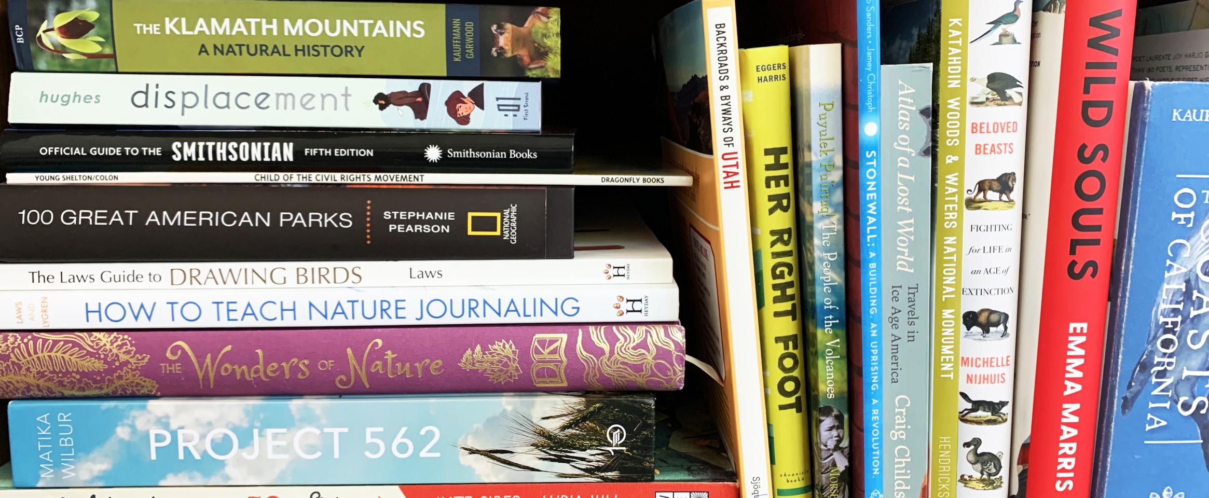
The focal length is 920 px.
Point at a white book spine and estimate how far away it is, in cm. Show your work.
Pixel: (270, 101)
Endpoints: (9, 98), (538, 105)
Apparent size = sqrt((538 - 9)^2 + (105 - 98)^2) = 529 px
Physical size ≈ 21.5 cm
Depth = focal length * physical size / apparent size = 920 * 21.5 / 529 = 37.4 cm
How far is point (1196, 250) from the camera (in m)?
0.366
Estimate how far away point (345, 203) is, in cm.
37.2
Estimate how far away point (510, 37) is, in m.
0.377
